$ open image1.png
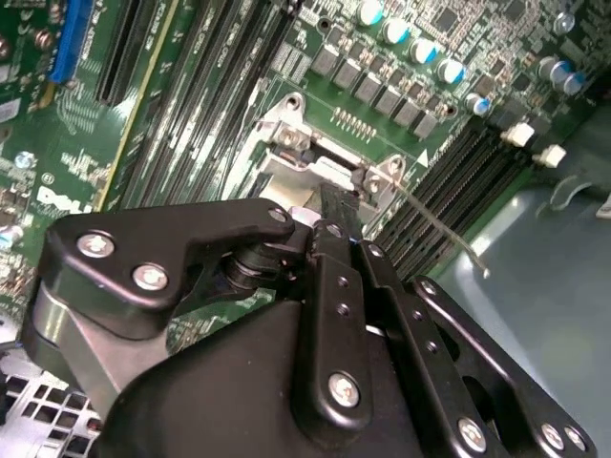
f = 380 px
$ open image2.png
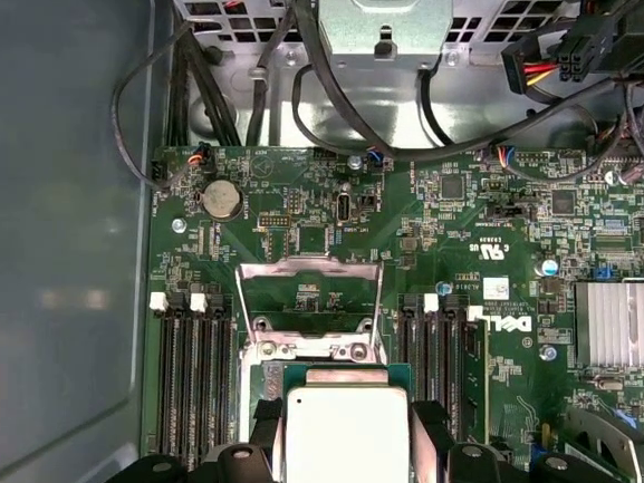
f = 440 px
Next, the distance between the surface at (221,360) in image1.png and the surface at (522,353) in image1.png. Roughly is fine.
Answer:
Approx. 14 cm
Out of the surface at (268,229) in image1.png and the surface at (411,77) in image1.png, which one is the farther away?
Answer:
The surface at (411,77) in image1.png
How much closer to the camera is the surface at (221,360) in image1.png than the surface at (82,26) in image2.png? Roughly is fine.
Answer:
11 cm
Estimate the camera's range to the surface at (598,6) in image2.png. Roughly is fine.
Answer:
Approx. 16 cm
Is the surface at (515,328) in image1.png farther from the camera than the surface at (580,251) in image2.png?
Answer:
No
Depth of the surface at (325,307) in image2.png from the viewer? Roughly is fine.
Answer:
Approx. 23 cm
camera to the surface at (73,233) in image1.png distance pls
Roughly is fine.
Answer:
Approx. 7 cm
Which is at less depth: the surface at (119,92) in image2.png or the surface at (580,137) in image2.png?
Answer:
The surface at (119,92) in image2.png
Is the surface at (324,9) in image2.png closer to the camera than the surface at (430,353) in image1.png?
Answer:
No
